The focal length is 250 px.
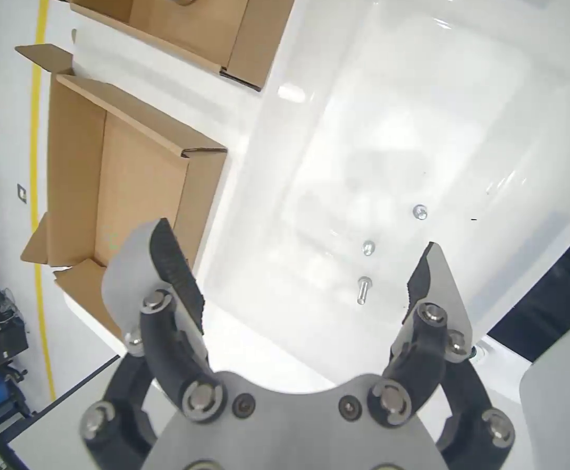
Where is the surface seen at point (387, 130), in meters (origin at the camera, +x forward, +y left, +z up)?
(0.218, -0.093, 0.094)

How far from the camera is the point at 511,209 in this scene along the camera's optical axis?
0.649 feet

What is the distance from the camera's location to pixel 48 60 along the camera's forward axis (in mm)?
311

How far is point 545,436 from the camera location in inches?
7.92

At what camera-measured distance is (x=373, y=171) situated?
233 millimetres

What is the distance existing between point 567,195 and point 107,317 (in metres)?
0.570

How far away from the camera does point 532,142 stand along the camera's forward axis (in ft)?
0.588

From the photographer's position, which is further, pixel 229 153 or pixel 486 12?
pixel 229 153

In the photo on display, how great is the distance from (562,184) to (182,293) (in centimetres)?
28.2

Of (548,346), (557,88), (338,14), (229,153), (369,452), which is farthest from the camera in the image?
(548,346)

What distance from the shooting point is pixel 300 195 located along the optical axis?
269 millimetres

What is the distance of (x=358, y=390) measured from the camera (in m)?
0.061

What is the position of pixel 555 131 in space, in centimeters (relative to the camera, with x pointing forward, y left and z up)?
(17.1, -21.1, 8.1)

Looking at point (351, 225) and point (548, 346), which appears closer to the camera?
point (351, 225)

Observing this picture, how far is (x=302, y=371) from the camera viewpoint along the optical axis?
1.130ft

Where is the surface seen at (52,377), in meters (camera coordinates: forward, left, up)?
(2.637, 2.537, -1.551)

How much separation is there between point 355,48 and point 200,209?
0.227m

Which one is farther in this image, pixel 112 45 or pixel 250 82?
pixel 112 45

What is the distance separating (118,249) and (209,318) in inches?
7.86

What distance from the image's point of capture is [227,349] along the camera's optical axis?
389 mm

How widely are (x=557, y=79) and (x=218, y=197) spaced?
33.4 centimetres

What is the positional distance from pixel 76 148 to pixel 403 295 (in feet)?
1.525

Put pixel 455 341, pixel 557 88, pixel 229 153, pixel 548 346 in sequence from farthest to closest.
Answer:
pixel 548 346
pixel 229 153
pixel 557 88
pixel 455 341
